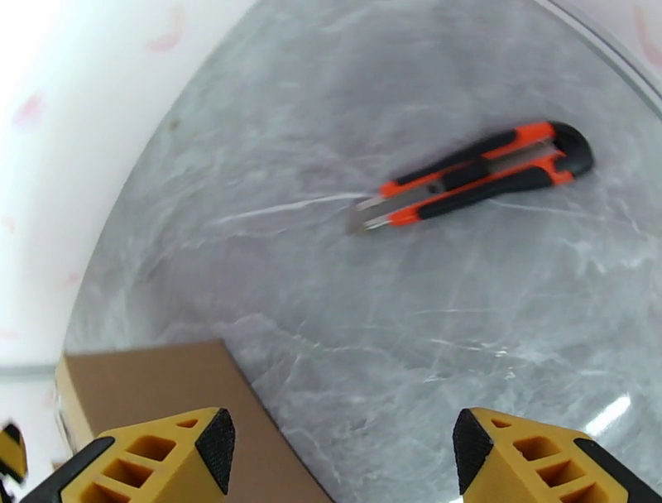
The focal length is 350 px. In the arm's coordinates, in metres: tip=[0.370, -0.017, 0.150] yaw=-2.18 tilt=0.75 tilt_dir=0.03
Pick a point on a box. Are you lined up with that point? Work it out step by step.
Box: at (113, 390)
Spot straight below the gripper: (451, 348)
Offset right in the image ≈ -0.178 m
Offset up in the image ≈ -0.030 m
Image right, in the arm's axes = (cos(yaw), sin(yaw)) = (cos(-2.18), sin(-2.18)) = (-0.572, -0.820)
Image up, in the arm's axes = (-sin(yaw), cos(yaw)) = (0.820, -0.572)
Move = offset right × image right + offset up × image up = -0.178 × (-0.572, -0.820) + (-0.030) × (0.820, -0.572) = (0.077, 0.163) m
Goal = tip + move = (0.370, -0.017) + (0.077, 0.163) = (0.447, 0.146) m
Distance to move = √(0.077² + 0.163²) = 0.180 m
Lined up (within 0.02 m)? 0.180 ≥ 0.02, so no
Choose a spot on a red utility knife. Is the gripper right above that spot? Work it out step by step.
Red utility knife: at (541, 154)
Spot straight below the gripper: (451, 348)
Offset right in the image ≈ 0.067 m
Offset up in the image ≈ 0.116 m
Image right, in the arm's axes = (cos(yaw), sin(yaw)) = (cos(-2.18), sin(-2.18)) = (-0.572, -0.820)
Image up, in the arm's axes = (-sin(yaw), cos(yaw)) = (0.820, -0.572)
Move = offset right × image right + offset up × image up = 0.067 × (-0.572, -0.820) + 0.116 × (0.820, -0.572) = (0.057, -0.121) m
Goal = tip + move = (0.370, -0.017) + (0.057, -0.121) = (0.427, -0.138) m
Distance to move = √(0.057² + (-0.121)²) = 0.134 m
Lined up (within 0.02 m)? 0.134 ≥ 0.02, so no
